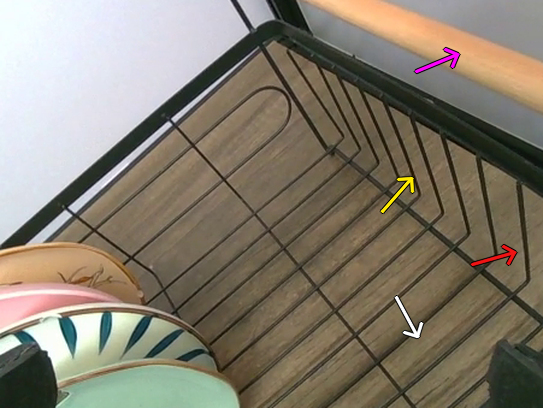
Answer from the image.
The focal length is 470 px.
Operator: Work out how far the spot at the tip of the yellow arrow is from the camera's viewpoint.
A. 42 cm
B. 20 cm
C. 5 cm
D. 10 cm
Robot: A
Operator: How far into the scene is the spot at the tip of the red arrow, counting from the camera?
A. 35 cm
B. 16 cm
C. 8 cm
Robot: A
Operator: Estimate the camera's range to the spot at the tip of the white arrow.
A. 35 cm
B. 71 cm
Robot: A
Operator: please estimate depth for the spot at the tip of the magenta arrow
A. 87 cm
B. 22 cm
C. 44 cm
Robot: B
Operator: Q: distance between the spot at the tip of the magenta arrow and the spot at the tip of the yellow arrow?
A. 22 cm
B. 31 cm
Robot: A
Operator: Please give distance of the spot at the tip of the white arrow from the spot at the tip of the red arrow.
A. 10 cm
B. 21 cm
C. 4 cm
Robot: A
